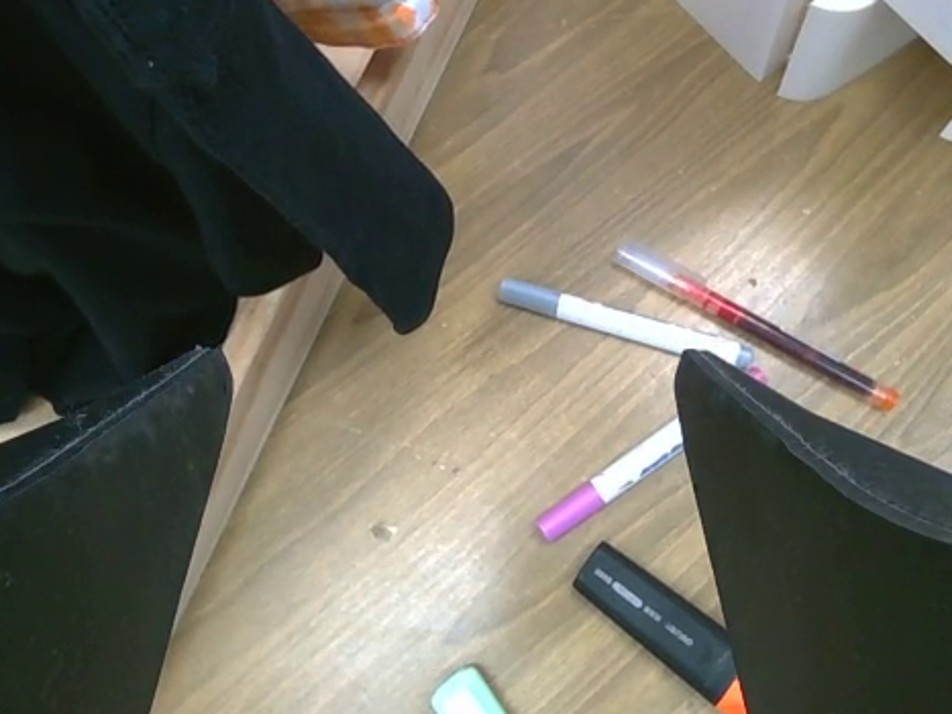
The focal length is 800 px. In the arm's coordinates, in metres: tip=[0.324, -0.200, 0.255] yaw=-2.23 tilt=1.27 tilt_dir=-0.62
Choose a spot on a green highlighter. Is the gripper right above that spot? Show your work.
Green highlighter: at (467, 706)
Spot straight below the gripper: (541, 502)
Gap right in the picture: about -0.032 m
Gap up in the picture: about -0.082 m
Picture right, in the arm's axes = (cos(yaw), sin(yaw)) = (cos(-2.23), sin(-2.23)) = (-0.612, -0.790)
Picture up, in the arm's axes = (-sin(yaw), cos(yaw)) = (0.790, -0.612)
Move = gap right * picture right + gap up * picture up = -0.032 * (-0.612, -0.790) + (-0.082) * (0.790, -0.612) = (-0.045, 0.075) m
Target = tip + move = (0.324, -0.200) + (-0.045, 0.075) = (0.279, -0.125) m
Length of the move = sqrt((-0.045)^2 + 0.075^2) = 0.087 m
Lined up (within 0.02 m)? 0.087 >= 0.02, so no
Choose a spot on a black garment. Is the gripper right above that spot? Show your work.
Black garment: at (92, 145)
Spot straight below the gripper: (541, 502)
Gap right in the picture: about -0.131 m
Gap up in the picture: about 0.097 m
Picture right, in the arm's axes = (cos(yaw), sin(yaw)) = (cos(-2.23), sin(-2.23)) = (-0.612, -0.790)
Picture up, in the arm's axes = (-sin(yaw), cos(yaw)) = (0.790, -0.612)
Move = gap right * picture right + gap up * picture up = -0.131 * (-0.612, -0.790) + 0.097 * (0.790, -0.612) = (0.157, 0.044) m
Target = tip + move = (0.324, -0.200) + (0.157, 0.044) = (0.481, -0.156) m
Length of the move = sqrt(0.157^2 + 0.044^2) = 0.163 m
Lined up (within 0.02 m)? 0.163 >= 0.02, so no
